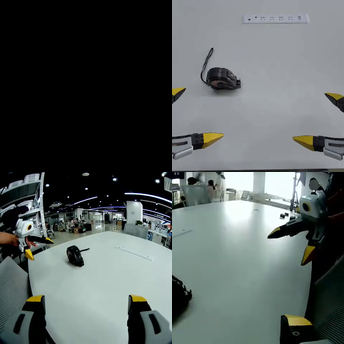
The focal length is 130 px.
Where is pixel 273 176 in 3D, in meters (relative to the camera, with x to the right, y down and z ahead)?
(0.923, -3.337, 4.681)

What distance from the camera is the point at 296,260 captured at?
0.499 metres

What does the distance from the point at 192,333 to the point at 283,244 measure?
1.728 feet

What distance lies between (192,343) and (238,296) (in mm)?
149

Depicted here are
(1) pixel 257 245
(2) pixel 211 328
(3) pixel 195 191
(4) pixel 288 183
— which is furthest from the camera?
(4) pixel 288 183

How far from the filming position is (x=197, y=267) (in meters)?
0.339

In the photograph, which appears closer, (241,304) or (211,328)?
(211,328)

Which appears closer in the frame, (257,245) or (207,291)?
(207,291)

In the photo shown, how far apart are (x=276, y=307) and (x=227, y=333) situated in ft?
0.410

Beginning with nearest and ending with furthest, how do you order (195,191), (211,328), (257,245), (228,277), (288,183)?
(211,328) → (228,277) → (257,245) → (195,191) → (288,183)

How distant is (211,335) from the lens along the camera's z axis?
190mm

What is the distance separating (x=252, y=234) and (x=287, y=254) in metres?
0.211

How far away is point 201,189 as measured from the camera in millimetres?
1420

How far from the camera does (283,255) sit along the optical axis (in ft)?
1.670

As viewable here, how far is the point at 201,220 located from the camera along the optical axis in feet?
2.370

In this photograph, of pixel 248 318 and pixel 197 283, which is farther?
pixel 197 283

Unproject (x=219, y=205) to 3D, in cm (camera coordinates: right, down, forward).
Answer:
(-38.2, -56.0, 124.5)

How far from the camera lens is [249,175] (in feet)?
16.326

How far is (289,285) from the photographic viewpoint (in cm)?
36.2

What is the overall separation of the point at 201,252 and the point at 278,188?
5.337 metres

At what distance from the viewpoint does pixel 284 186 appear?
15.404 feet

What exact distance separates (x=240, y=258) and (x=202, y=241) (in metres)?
0.184

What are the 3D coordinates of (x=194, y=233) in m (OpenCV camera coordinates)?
(-0.289, -0.112, 0.532)
